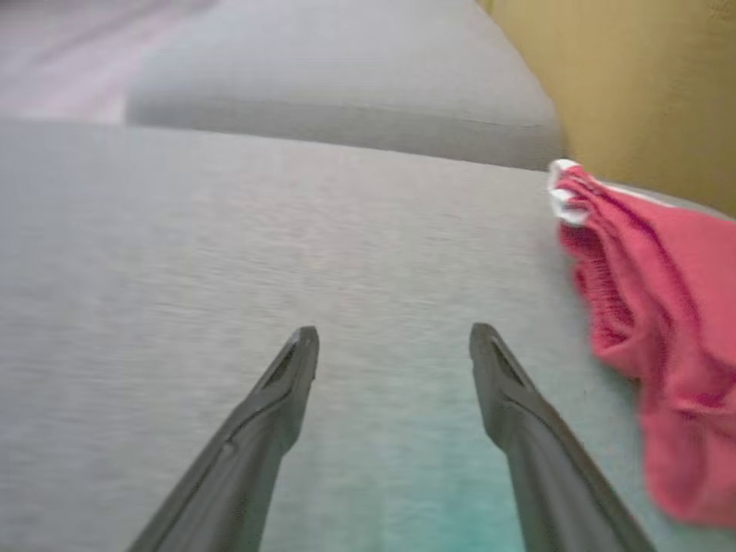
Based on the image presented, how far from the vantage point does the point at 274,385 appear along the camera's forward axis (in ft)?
0.287

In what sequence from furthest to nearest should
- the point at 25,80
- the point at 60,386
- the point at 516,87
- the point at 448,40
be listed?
the point at 25,80
the point at 448,40
the point at 516,87
the point at 60,386

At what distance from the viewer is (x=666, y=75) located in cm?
36.2

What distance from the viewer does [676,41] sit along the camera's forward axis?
1.140 ft

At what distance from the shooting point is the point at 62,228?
0.190 m

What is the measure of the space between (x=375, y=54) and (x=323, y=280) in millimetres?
426

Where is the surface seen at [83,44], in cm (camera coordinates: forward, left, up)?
(156.9, 112.6, 91.8)

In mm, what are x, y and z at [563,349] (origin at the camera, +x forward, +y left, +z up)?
(159, -86, -32)

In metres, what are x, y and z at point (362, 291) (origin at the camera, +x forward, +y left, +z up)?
(0.173, 0.003, -0.007)

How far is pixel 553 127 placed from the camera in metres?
0.479

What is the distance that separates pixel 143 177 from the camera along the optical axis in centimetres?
23.0

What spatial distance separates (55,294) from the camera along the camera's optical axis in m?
0.159

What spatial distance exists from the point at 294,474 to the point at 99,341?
0.091 m

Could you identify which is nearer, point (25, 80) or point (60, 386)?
point (60, 386)

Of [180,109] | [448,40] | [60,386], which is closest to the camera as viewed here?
[60,386]

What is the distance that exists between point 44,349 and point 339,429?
113 mm

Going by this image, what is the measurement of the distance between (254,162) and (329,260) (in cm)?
11.1

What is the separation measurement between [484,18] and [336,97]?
48.0 centimetres

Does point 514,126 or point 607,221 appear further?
point 514,126

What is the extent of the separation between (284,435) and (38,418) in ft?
0.320

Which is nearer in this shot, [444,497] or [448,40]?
[444,497]

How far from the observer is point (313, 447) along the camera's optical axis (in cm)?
12.2

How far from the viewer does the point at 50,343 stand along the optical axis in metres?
0.142
